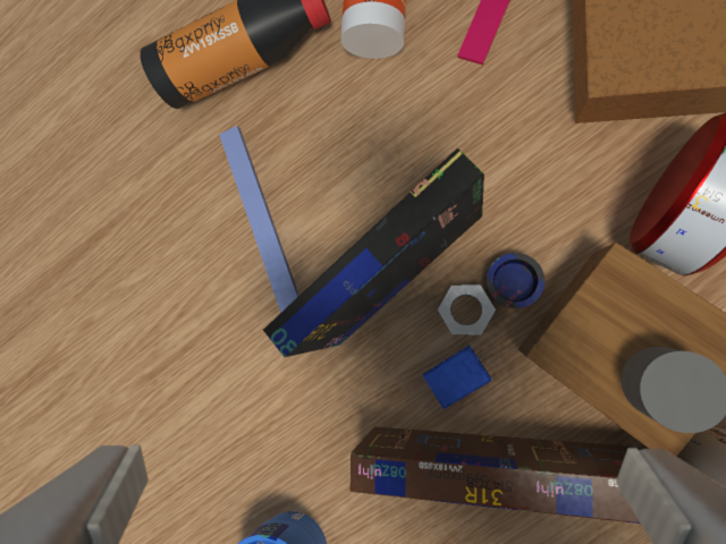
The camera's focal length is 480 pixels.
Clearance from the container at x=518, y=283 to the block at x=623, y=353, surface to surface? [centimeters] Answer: 1.1
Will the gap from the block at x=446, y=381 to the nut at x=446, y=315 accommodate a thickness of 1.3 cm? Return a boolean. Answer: false
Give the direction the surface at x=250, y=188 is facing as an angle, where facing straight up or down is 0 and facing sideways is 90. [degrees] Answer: 0
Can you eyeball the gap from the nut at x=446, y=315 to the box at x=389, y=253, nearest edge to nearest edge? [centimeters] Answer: 2.2
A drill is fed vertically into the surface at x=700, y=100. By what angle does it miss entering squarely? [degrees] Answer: 90
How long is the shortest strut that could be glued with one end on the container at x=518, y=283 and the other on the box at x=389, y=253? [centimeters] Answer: 2.9
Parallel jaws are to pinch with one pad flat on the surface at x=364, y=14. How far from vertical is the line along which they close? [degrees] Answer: 2
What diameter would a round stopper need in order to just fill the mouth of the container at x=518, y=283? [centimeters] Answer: 2.7
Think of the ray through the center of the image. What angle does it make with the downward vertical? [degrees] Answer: 14
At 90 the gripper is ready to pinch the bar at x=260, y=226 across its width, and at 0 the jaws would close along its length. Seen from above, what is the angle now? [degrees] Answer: 68
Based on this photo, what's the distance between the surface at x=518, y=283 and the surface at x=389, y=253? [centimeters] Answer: 12.2
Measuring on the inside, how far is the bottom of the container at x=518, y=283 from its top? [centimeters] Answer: 1.5
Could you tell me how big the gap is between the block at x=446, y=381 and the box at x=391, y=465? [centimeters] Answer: 1.8
